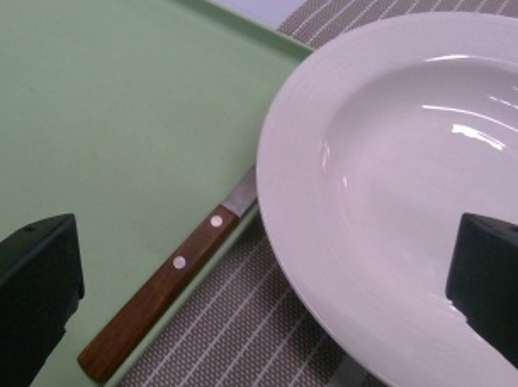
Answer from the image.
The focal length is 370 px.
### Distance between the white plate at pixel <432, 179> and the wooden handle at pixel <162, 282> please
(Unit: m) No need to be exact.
They're about 0.15m apart.

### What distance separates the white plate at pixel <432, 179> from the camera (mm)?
Maybe 197mm.

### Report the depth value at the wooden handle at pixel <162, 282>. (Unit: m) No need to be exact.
That's 0.17m.

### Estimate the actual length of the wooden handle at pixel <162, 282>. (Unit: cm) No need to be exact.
About 10cm.

